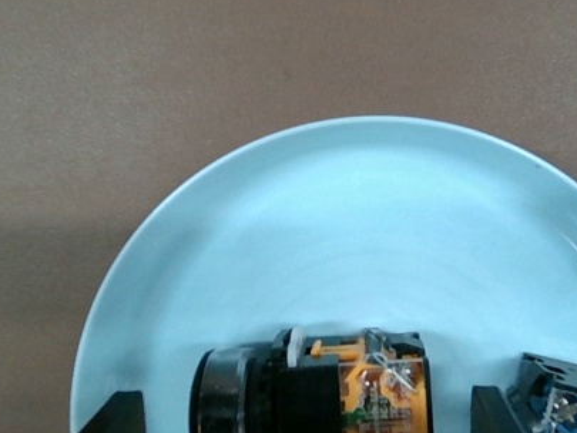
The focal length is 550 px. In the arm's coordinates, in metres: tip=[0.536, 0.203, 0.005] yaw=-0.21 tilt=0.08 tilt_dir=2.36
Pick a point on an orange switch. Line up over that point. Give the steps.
Orange switch: pixel (314, 422)
Going straight down, the gripper lands at: (311, 400)
Gap right in the image ≈ 0.003 m
Gap up in the image ≈ 0.000 m
Image right, in the arm's axes = (cos(yaw), sin(yaw)) = (cos(-0.21), sin(-0.21)) = (0.978, -0.208)
Image up, in the arm's axes = (-sin(yaw), cos(yaw)) = (0.208, 0.978)
Move = gap right × image right + gap up × image up = 0.003 × (0.978, -0.208) + 0.000 × (0.208, 0.978) = (0.003, -0.001) m
New position = tip + move = (0.536, 0.203) + (0.003, -0.001) = (0.539, 0.202) m
Length of the move = √(0.003² + (-0.001)²) = 0.003 m
Lined up before the move (within 0.02 m)? 0.003 < 0.02, so yes
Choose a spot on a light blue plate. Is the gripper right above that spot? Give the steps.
Light blue plate: pixel (386, 214)
Going straight down, the gripper lands at: (311, 400)
Gap right in the image ≈ 0.024 m
Gap up in the image ≈ 0.054 m
Image right, in the arm's axes = (cos(yaw), sin(yaw)) = (cos(-0.21), sin(-0.21)) = (0.978, -0.208)
Image up, in the arm's axes = (-sin(yaw), cos(yaw)) = (0.208, 0.978)
Move = gap right × image right + gap up × image up = 0.024 × (0.978, -0.208) + 0.054 × (0.208, 0.978) = (0.035, 0.048) m
New position = tip + move = (0.536, 0.203) + (0.035, 0.048) = (0.571, 0.251) m
Length of the move = √(0.035² + 0.048²) = 0.059 m
Lined up (within 0.02 m)? 0.059 ≥ 0.02, so no
